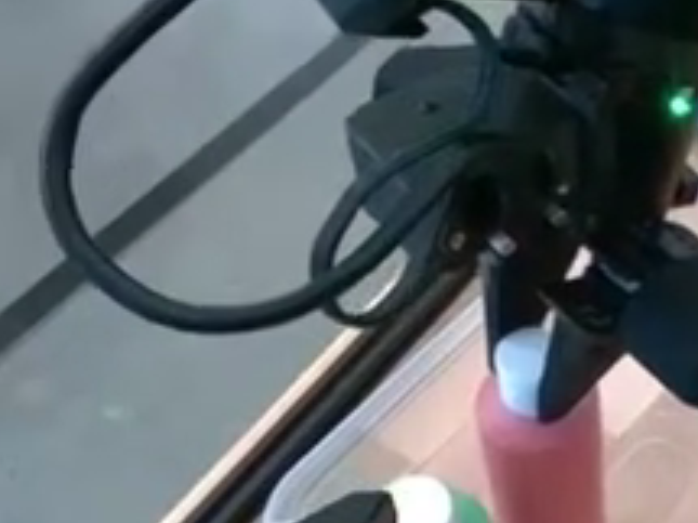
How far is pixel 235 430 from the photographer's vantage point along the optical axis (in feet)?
5.484

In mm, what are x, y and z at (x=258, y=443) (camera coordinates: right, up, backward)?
(-46, -98, -591)

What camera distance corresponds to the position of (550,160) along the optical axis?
0.288m

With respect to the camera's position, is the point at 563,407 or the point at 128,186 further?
the point at 128,186

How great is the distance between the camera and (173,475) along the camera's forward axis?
64.60 inches

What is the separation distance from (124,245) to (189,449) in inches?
19.32

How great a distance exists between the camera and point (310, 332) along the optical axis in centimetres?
177.4

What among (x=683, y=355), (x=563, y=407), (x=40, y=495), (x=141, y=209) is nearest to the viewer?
(x=683, y=355)

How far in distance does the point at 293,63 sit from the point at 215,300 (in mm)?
640

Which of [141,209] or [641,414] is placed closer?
[641,414]

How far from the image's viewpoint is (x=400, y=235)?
27.8cm

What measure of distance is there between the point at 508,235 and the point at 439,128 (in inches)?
1.37

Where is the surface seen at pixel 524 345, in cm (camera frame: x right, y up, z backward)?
(6.4, -3.1, -38.3)

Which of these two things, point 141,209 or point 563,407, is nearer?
point 563,407

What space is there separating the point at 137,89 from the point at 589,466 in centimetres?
202.8

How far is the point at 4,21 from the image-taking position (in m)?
2.588

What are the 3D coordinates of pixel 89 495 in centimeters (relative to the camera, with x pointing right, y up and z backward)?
(-36.7, -34.5, -165.6)

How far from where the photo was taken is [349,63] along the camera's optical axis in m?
2.255

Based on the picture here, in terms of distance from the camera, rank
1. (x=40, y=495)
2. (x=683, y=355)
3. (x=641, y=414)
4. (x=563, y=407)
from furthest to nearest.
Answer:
1. (x=40, y=495)
2. (x=641, y=414)
3. (x=563, y=407)
4. (x=683, y=355)

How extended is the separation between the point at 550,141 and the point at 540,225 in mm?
24

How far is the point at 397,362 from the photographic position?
62.1cm

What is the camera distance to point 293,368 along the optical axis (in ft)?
5.666

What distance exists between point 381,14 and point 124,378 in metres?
1.596
